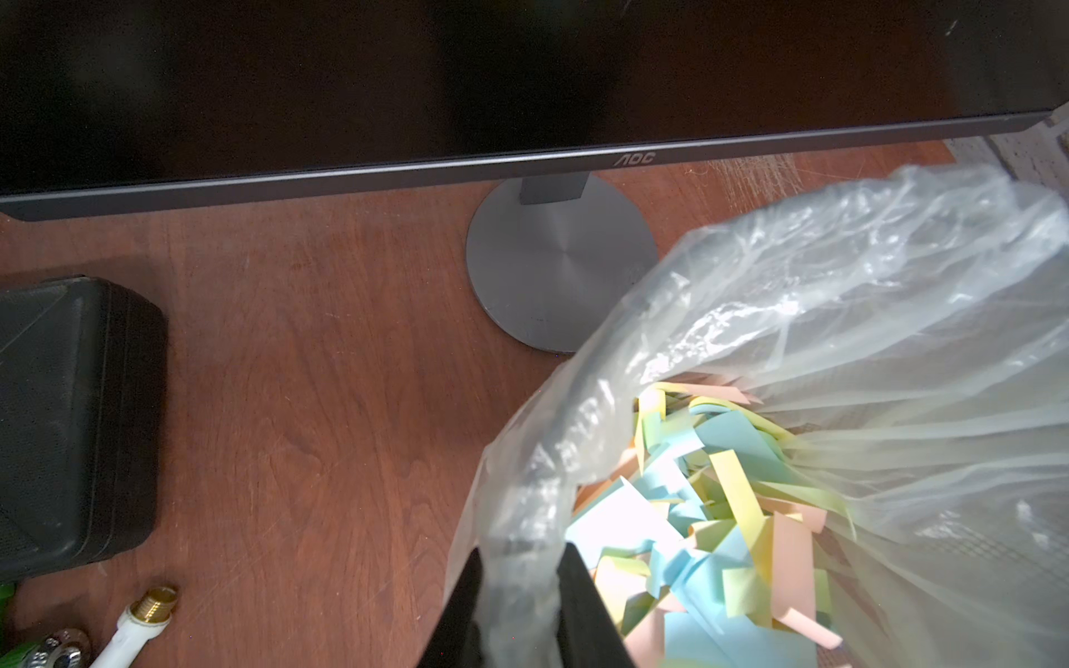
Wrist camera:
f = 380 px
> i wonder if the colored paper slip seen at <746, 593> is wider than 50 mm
No.
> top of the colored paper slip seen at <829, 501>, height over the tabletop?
147 mm.
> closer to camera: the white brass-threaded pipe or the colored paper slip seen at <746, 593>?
The colored paper slip.
